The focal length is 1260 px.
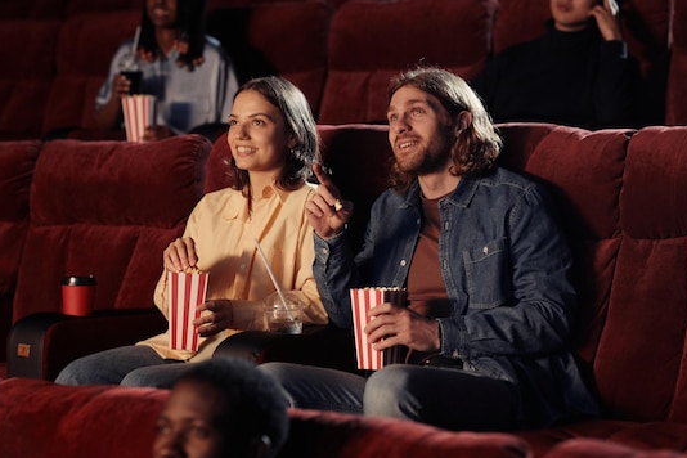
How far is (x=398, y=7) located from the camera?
4.10 m

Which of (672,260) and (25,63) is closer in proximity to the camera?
(672,260)

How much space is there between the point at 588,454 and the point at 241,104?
1474mm

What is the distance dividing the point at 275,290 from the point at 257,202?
22cm

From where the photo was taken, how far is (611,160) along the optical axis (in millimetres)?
2542

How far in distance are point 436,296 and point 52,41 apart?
2819 mm

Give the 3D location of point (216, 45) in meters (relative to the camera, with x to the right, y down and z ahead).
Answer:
(-0.43, -0.62, 4.27)

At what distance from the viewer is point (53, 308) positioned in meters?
3.32

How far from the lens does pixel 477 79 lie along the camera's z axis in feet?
12.5

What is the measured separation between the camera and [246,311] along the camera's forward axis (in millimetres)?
2652

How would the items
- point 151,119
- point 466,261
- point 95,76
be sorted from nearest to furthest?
point 466,261 → point 151,119 → point 95,76

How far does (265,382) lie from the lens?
178 centimetres

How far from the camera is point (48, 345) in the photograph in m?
2.66

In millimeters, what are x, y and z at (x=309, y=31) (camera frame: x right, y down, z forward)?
(-117, -676, 4311)

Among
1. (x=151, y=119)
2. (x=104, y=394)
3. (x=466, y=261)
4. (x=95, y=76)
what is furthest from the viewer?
(x=95, y=76)

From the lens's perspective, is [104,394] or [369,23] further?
[369,23]

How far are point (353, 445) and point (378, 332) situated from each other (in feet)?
1.79

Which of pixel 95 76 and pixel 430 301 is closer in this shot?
pixel 430 301

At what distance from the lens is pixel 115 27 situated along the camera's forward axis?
4.66 m

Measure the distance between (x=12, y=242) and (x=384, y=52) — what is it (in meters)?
1.38

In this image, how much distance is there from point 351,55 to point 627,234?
1.86m

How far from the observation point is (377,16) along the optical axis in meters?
4.14

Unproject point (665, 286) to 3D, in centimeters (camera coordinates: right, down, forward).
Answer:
(63, 11, 246)
